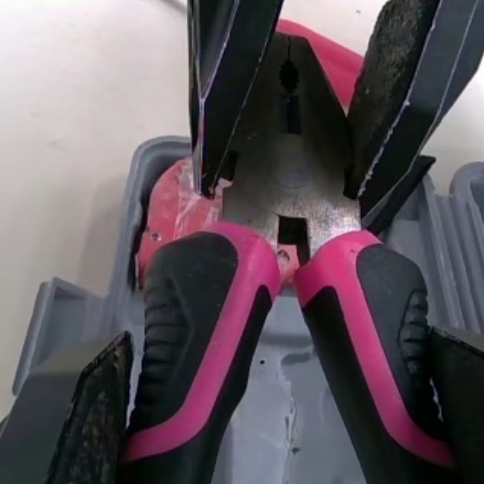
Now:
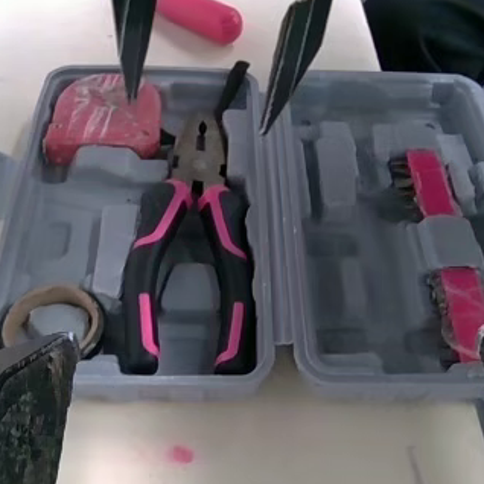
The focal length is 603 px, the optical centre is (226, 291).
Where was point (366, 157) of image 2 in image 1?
out of view
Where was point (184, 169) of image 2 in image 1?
hidden
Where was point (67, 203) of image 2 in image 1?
hidden
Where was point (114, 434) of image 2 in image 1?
out of view
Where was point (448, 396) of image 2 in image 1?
out of view
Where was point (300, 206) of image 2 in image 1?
out of view
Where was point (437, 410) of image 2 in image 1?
out of view
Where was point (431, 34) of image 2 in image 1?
out of view
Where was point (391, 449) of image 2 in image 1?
out of view
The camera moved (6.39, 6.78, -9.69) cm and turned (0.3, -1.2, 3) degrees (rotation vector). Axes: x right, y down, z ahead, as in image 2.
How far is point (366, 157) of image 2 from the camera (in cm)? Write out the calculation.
In image 1: out of view, so can't triangulate
Depth: about 30.6 cm
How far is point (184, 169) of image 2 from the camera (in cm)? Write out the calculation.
In image 1: hidden, so can't triangulate
Depth: about 29.4 cm
